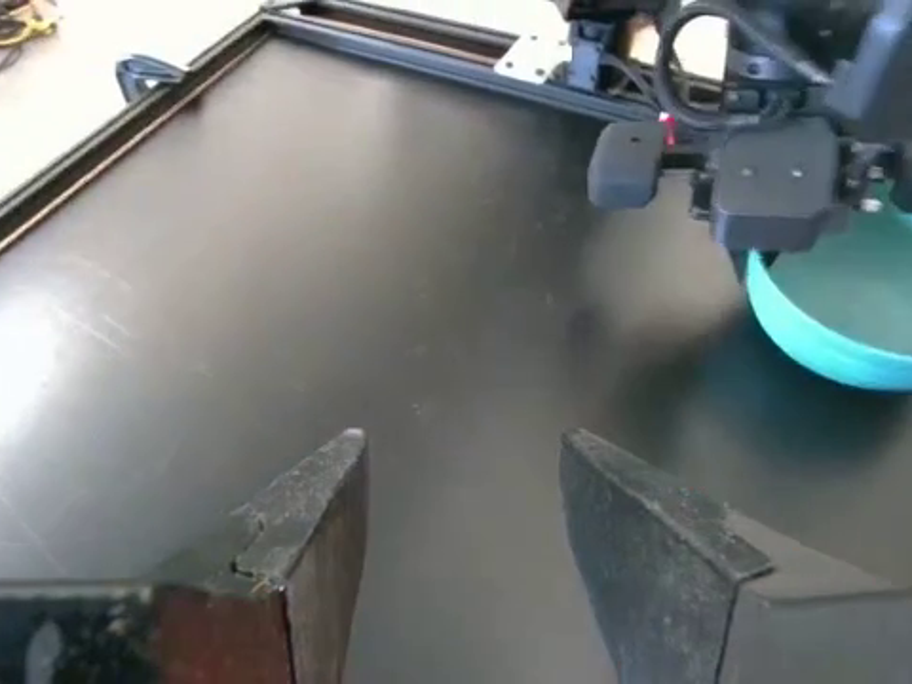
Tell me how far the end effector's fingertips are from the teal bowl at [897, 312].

About 16.2 inches.

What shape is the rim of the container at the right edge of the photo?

Its visible rim is curved, as if it were round.

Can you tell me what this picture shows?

Two worn gripper fingers reach over a dark, mostly bare tabletop edged by a metal frame, with a teal bowl and another piece of dark robotic equipment on the right.

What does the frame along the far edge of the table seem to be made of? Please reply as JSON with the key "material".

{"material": "metal"}

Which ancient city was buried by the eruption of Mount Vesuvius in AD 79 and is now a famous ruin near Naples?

The city was Pompeii.

